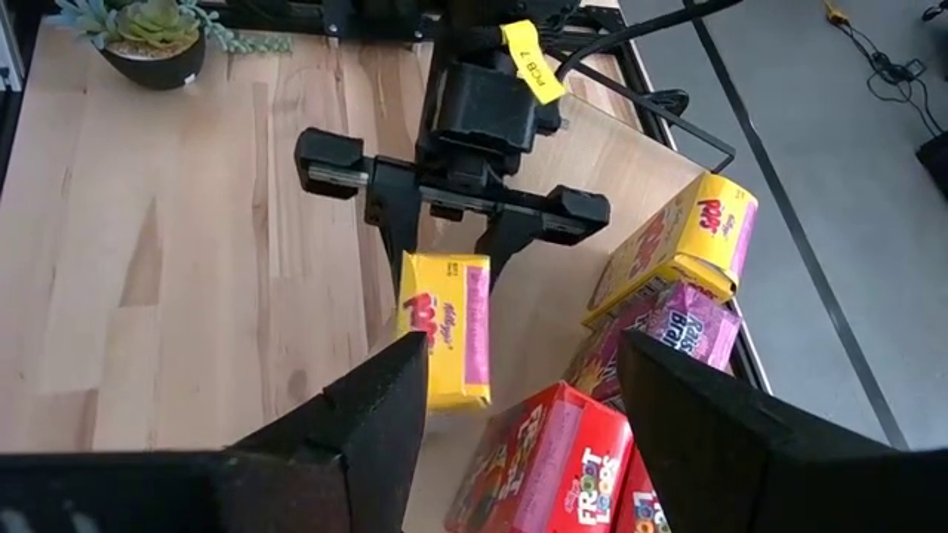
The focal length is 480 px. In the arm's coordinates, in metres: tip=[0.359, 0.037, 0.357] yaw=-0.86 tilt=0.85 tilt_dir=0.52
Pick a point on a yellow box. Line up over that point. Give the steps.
Yellow box: pixel (446, 280)
Where the gripper would land: (466, 408)
Gap right in the image ≈ -0.010 m
Gap up in the image ≈ 0.050 m
Image right, in the arm's axes = (cos(yaw), sin(yaw)) = (cos(-0.86), sin(-0.86)) = (0.652, -0.758)
Image up, in the arm's axes = (-sin(yaw), cos(yaw)) = (0.758, 0.652)
Move = gap right * image right + gap up * image up = -0.010 * (0.652, -0.758) + 0.050 * (0.758, 0.652) = (0.031, 0.040) m
Target = tip + move = (0.359, 0.037) + (0.031, 0.040) = (0.390, 0.077) m
Distance to move = sqrt(0.031^2 + 0.040^2) = 0.051 m
Lined up before moving (within 0.02 m)? 0.051 >= 0.02, so no
